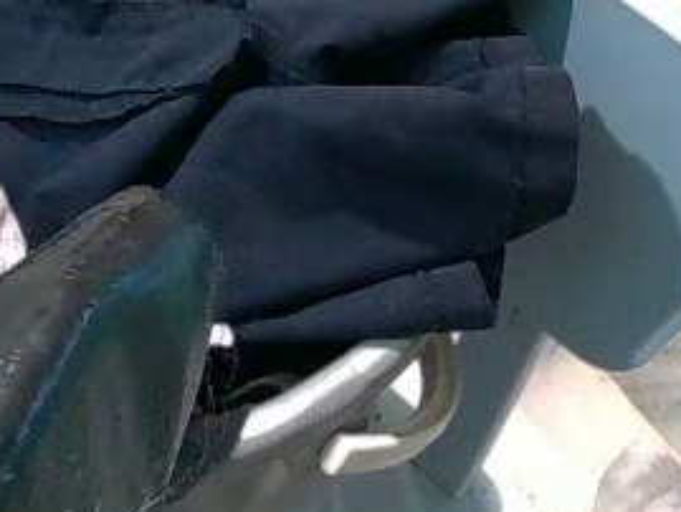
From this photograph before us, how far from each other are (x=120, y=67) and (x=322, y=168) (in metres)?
0.080

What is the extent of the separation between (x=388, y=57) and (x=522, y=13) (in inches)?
3.45

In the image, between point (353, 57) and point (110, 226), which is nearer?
point (110, 226)

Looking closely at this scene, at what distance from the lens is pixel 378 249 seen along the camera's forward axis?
0.357 metres

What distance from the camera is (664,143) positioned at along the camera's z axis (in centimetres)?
41.6

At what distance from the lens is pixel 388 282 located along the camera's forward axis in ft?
1.175

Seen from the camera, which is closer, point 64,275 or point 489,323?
point 64,275

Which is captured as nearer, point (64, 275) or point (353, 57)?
point (64, 275)

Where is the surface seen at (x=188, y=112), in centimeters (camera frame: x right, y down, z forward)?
(-5.1, -4.9, 35.6)

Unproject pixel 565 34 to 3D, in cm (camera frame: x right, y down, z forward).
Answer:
(9.7, -9.5, 42.8)

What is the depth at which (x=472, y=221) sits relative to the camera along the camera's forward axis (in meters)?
0.366

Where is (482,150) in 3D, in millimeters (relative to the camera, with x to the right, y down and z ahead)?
(50, -37, 359)

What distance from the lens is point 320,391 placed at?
33.4 cm

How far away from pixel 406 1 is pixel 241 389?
0.152 meters

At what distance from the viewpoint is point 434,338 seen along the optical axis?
40.0cm

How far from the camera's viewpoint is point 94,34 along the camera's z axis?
37.2 cm

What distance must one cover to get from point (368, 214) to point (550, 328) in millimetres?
185

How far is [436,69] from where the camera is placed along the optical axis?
14.64 inches

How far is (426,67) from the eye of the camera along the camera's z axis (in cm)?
37.8

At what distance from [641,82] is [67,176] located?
22.8 centimetres

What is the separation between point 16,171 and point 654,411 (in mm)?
835
